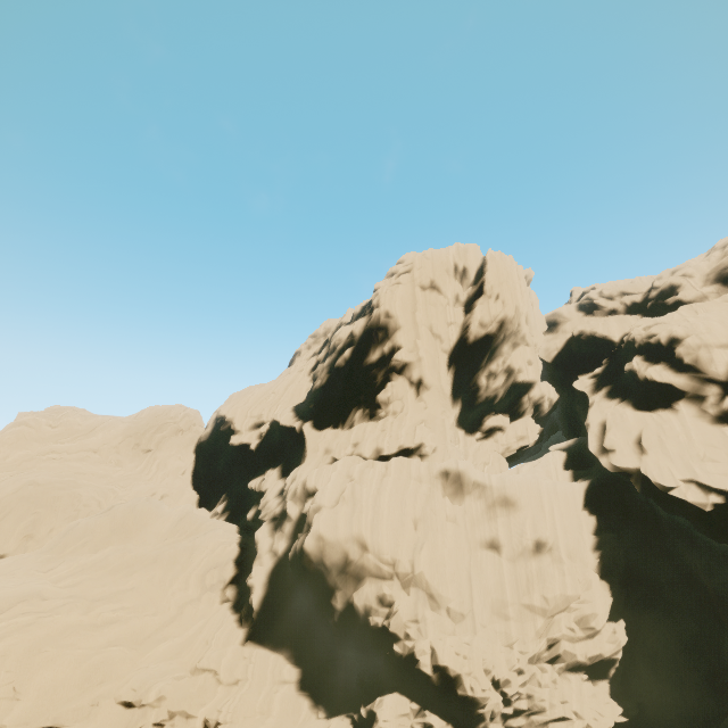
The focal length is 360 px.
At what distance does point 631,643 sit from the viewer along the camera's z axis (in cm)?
1966

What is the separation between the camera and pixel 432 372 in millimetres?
30578

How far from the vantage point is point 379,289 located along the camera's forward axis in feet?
111

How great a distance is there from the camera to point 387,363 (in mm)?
30734

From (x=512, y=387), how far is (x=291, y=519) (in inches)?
972

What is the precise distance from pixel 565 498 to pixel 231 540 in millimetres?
26483

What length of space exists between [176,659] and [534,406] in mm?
36786

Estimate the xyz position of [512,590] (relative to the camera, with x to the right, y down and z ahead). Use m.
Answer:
(8.59, 13.13, 21.06)

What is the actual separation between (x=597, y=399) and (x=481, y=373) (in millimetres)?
10073

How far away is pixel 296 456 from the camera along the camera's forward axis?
110 feet

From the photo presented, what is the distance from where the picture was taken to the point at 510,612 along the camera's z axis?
20.7 metres

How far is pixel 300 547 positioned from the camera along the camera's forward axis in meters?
23.0

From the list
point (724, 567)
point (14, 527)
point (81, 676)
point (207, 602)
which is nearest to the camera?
point (724, 567)

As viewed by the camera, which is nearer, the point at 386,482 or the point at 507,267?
the point at 386,482

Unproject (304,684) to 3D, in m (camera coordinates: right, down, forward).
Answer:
(-3.69, 19.77, 22.47)

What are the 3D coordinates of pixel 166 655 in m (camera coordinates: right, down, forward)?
(-12.72, 18.81, 23.47)

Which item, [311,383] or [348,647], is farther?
[311,383]

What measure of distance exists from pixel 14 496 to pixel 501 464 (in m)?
42.6

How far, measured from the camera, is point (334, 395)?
3372 centimetres

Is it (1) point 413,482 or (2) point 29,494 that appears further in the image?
(2) point 29,494

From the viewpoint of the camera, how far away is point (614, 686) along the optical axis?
19.0m

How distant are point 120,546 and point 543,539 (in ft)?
101

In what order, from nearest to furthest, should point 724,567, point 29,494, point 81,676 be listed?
point 724,567 < point 81,676 < point 29,494
